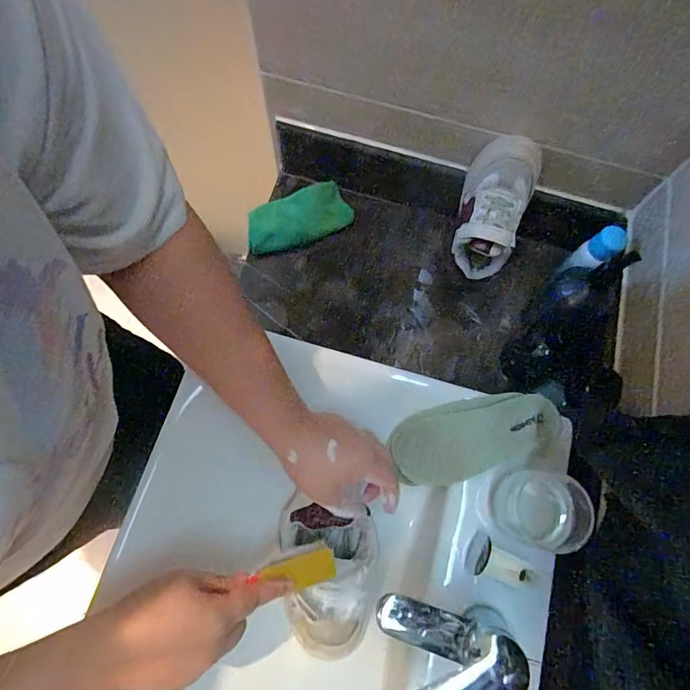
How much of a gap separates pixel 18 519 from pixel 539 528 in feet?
1.40

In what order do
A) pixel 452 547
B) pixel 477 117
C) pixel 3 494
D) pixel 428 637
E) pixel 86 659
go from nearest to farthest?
pixel 3 494, pixel 86 659, pixel 428 637, pixel 452 547, pixel 477 117

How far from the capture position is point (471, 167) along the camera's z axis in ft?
2.09

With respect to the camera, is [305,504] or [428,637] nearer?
[428,637]

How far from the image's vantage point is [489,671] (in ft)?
1.08

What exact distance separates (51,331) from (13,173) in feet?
0.27

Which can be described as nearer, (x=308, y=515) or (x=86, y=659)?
(x=86, y=659)

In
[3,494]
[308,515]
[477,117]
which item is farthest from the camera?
[477,117]

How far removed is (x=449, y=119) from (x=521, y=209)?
15.0 centimetres

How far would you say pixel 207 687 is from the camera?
471 mm

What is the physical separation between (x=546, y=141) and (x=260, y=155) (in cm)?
41.3

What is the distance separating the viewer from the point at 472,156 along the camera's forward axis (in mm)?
632

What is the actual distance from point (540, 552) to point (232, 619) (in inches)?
11.44

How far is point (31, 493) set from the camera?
261mm

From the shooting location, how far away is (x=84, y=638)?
341 millimetres

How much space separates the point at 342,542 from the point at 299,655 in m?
0.13

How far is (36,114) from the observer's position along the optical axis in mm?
206

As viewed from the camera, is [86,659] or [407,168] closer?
[86,659]

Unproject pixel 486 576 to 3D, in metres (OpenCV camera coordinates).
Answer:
(0.141, 0.230, 0.446)

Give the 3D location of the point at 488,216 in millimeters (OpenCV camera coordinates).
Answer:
(191, -171, 595)

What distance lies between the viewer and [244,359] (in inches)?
16.30

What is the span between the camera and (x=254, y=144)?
2.258 ft

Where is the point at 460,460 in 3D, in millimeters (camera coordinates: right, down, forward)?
(126, 126, 490)
